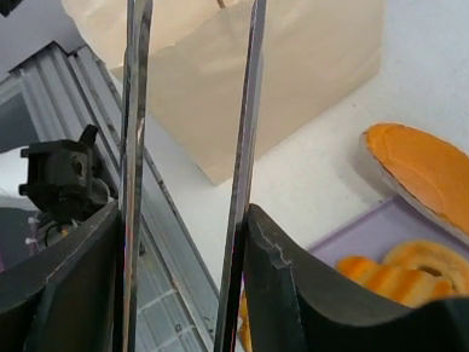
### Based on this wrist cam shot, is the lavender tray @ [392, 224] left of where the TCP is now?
No.

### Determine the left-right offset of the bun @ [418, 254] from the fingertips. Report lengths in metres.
0.225 m to the right to line up with the bun @ [418, 254].

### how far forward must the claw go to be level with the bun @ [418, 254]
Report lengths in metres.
0.151 m along the approach axis.

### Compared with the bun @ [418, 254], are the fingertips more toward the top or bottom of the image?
The fingertips are nearer the top of the image than the bun @ [418, 254].

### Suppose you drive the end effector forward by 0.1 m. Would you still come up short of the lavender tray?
Yes.

